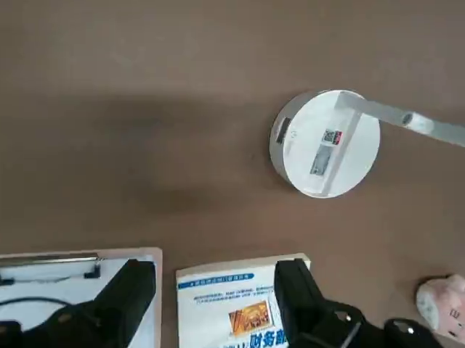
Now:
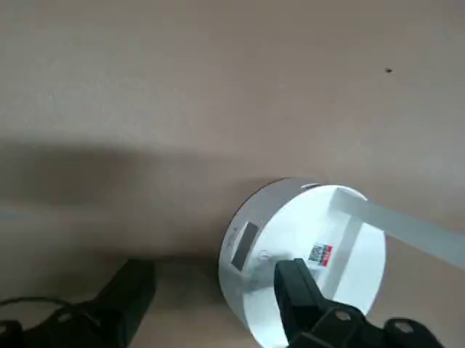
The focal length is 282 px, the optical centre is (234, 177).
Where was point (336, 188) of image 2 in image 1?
[340, 92]
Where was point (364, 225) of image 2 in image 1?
[362, 115]
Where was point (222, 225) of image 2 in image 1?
[270, 122]
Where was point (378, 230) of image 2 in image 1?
[374, 118]
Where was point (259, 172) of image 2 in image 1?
[292, 87]
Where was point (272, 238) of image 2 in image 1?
[299, 124]
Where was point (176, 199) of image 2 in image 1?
[241, 107]
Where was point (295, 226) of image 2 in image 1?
[313, 117]
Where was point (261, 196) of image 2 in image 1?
[293, 102]
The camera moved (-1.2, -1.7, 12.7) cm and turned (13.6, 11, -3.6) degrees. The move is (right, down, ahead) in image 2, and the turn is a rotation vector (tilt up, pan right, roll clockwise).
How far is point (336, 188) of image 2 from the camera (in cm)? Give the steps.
Same point in image 1: (340, 92)
Lens distortion: small
Corrected for the turn = (340, 92) rotated by (-13.6, -11, 3.6) degrees = (281, 168)
Parallax in x = 281 - 336 = -55 px
Pixels from centre = 281 - 234 = 47 px
Depth = (focal length × move right - pixels from centre × move ahead) / parallax = (282 × (-1.2) - 47 × 12.7) / (-55) = (-338.4 - 596.9) / (-55) = -935.3 / (-55) = 17.0 cm
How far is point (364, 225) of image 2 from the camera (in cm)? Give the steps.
Same point in image 1: (362, 115)
Lens distortion: small
Corrected for the turn = (362, 115) rotated by (-13.6, -11, 3.6) degrees = (301, 191)
Parallax in x = 301 - 364 = -63 px
Pixels from centre = 301 - 234 = 67 px
Depth = (focal length × move right - pixels from centre × move ahead) / parallax = (282 × (-1.2) - 67 × 12.7) / (-63) = (-338.4 - 850.9) / (-63) = -1189.3 / (-63) = 18.9 cm
